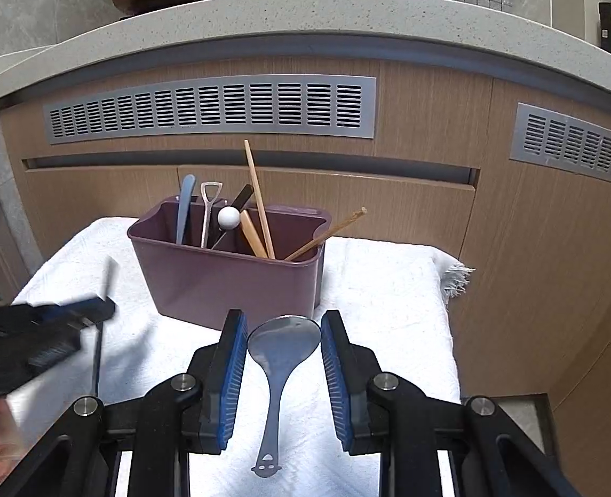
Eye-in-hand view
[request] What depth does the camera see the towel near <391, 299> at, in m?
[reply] 0.364 metres.
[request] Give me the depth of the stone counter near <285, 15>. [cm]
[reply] That's 30.5 centimetres.
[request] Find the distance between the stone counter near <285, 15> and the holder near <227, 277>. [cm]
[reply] Estimated: 29.4 centimetres.
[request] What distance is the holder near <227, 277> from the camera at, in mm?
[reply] Looks like 275 millimetres.
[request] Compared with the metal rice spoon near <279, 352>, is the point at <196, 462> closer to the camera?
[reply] no
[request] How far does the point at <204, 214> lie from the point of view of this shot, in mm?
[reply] Depth: 335 millimetres.
